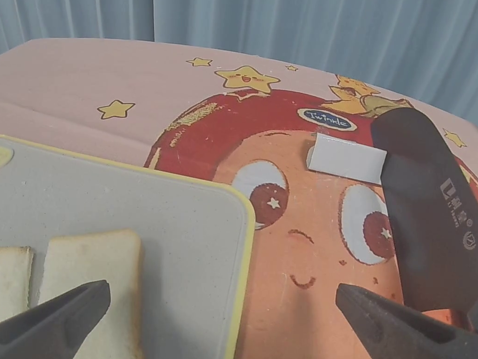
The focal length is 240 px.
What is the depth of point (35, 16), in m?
0.912
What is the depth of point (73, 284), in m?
0.102
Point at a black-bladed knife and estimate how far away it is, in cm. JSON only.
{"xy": [433, 214], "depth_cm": 10.6}
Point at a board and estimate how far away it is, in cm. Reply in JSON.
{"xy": [58, 202], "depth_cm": 13.7}
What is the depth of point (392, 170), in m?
0.155
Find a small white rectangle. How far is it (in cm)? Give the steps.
Position in the image: (346, 158)
Edge pixels: (342, 177), (350, 141)
Size in pixels = √((350 − 342)² + (177 − 141)²) = 37 px
Actual size ≈ 2.8 cm
Depth = focal length × actual size / size in pixels = 240 × 2.8 / 37 = 18.2 cm
